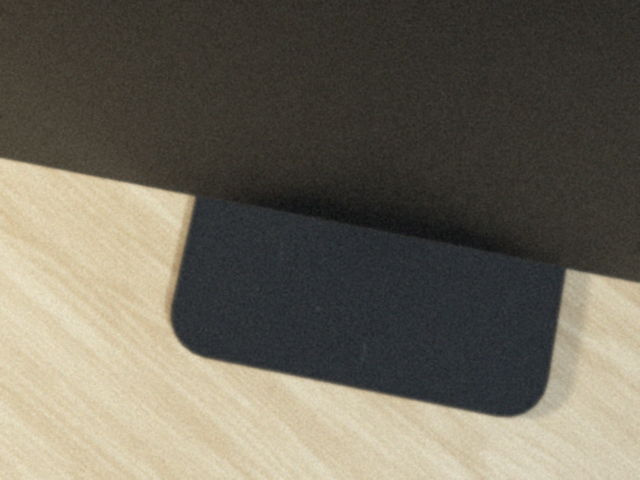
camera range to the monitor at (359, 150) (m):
0.230
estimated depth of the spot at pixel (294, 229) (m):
0.453
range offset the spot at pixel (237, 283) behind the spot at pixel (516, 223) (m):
0.156
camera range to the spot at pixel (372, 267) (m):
0.450
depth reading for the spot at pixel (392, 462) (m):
0.446
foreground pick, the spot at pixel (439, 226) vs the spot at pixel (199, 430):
spot at pixel (439, 226)
